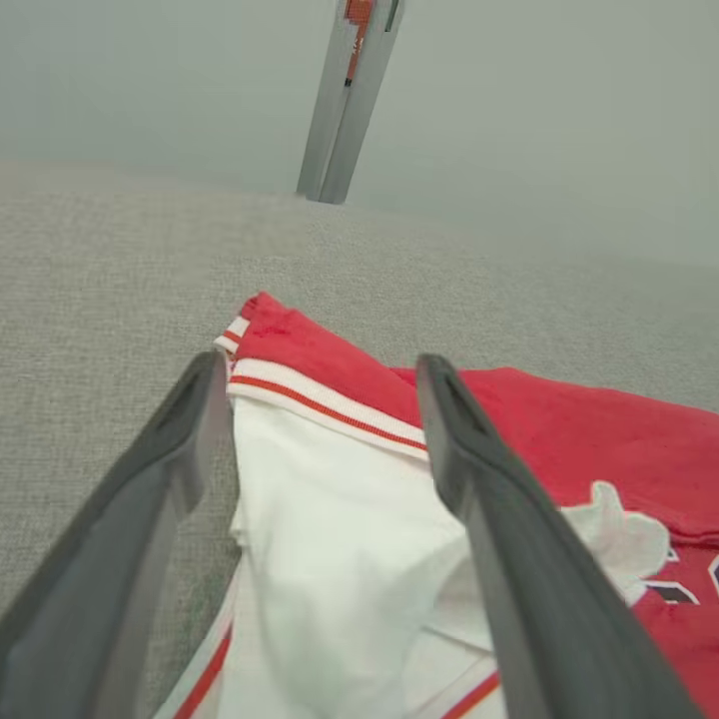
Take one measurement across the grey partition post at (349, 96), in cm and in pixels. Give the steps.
Actual size ≈ 7.7 cm
Opposite edges: (319, 88), (375, 104)
Size in pixels = √((375 - 319)² + (104 - 88)²) = 58 px
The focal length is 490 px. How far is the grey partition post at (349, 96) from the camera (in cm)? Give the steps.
Depth = focal length × actual size / size in pixels = 490 × 7.7 / 58 = 65.1 cm
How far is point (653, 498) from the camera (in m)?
0.211
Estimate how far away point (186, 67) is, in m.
0.580
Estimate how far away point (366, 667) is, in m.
0.130
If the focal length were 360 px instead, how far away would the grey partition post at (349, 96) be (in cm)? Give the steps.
Depth = focal length × actual size / size in pixels = 360 × 7.7 / 58 = 47.8 cm
